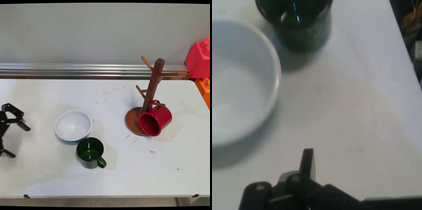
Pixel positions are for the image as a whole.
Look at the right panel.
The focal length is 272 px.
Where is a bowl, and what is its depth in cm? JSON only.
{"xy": [224, 81], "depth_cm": 36.4}
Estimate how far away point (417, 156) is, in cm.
33.1
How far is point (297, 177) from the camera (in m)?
0.13
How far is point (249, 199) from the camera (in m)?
0.11
